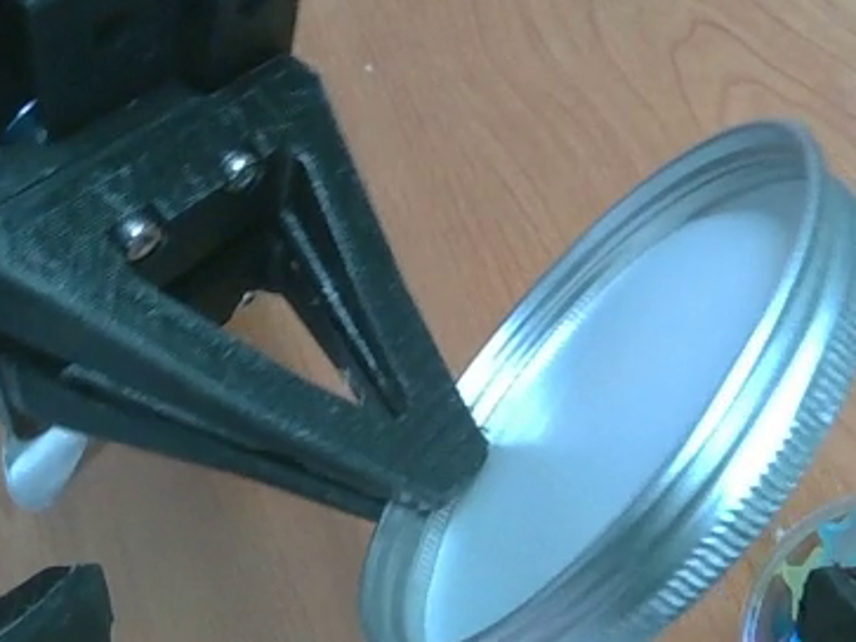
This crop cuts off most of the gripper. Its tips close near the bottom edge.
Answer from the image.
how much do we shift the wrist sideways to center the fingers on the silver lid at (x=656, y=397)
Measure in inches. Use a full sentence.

The sideways correction needed to align the end effector with the silver lid at (x=656, y=397) is 1.1 inches to the right.

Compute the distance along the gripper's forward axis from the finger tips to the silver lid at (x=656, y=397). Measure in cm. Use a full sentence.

The gripper's remaining advance to be level with the silver lid at (x=656, y=397) is 4.0 centimetres.

